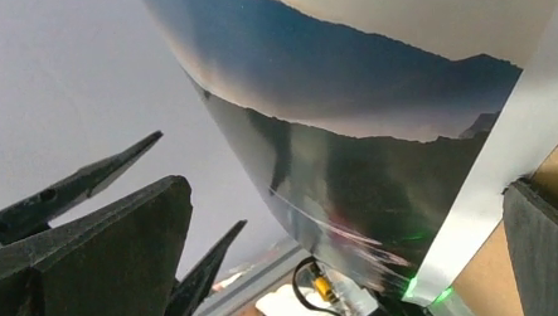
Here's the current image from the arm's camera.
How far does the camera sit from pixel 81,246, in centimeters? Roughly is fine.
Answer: about 10 centimeters
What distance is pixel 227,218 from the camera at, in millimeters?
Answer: about 690 millimeters
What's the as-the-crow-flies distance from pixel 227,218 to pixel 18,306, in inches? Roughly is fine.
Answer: about 24 inches
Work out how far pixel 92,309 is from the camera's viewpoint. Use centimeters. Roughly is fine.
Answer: about 10 centimeters
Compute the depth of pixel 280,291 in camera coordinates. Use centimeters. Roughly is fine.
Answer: about 77 centimeters
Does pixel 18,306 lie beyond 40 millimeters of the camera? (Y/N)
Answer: Y
